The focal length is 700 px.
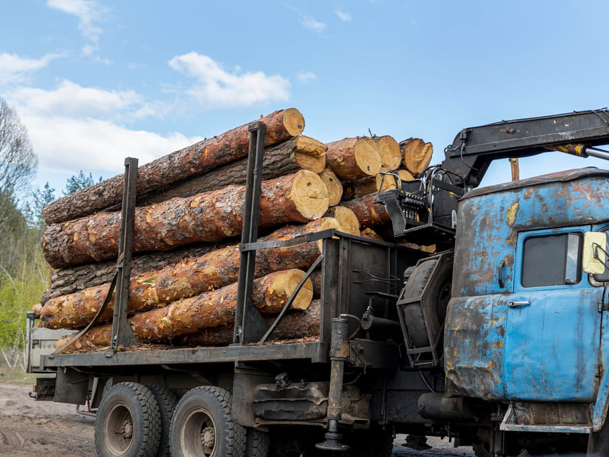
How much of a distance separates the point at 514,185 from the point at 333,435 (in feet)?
9.69

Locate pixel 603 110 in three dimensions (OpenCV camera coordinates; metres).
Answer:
(2.99, -1.18, 7.05)

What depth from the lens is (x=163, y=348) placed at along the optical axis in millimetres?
9429

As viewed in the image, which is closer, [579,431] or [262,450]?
[579,431]

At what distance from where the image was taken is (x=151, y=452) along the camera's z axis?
879cm

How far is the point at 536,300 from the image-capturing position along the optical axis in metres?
5.99

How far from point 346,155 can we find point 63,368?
532cm

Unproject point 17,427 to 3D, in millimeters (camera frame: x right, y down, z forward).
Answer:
(-5088, 3528, 12370)

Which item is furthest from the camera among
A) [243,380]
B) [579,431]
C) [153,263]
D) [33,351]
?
[33,351]

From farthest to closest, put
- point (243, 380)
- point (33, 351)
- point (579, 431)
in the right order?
point (33, 351)
point (243, 380)
point (579, 431)

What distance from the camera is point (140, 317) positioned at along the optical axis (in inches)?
385

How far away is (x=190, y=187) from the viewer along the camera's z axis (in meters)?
10.1

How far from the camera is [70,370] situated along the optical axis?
34.3 feet

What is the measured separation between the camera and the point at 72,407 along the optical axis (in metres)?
17.3

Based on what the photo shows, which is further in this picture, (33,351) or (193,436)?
(33,351)

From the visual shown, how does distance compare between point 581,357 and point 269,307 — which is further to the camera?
point 269,307

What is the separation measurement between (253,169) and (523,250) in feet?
11.6

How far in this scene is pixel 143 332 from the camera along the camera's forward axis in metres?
9.62

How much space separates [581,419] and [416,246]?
139 inches

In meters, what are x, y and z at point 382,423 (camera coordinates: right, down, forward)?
(0.82, 2.07, 7.47)

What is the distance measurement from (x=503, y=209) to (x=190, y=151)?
4954mm

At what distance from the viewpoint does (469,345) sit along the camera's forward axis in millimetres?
6305

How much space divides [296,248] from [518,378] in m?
3.07
